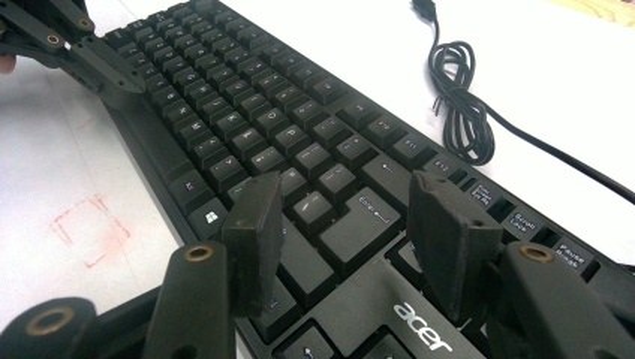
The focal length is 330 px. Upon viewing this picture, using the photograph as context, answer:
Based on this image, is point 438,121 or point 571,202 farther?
point 438,121

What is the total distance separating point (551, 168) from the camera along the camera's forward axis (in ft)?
0.585

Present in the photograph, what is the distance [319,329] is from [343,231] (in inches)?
1.57

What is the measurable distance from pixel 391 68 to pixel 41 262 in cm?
24.6

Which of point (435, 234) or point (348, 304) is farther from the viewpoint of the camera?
point (348, 304)

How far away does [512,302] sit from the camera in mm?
61

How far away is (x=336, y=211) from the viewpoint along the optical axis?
14.8 cm

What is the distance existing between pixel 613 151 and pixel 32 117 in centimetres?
37.9

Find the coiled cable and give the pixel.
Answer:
[456,105]

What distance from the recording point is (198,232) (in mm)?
146

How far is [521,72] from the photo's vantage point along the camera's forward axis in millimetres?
234

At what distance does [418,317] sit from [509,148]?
12.3 cm

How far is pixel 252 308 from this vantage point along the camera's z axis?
0.076 meters

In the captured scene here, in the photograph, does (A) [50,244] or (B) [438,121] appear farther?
(B) [438,121]

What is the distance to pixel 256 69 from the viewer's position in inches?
8.45

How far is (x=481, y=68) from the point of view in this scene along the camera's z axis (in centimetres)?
23.9

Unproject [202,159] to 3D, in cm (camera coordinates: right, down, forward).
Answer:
(-6.0, -1.0, 17.0)

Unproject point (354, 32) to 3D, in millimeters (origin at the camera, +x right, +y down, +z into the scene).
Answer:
(32, -126, 279)
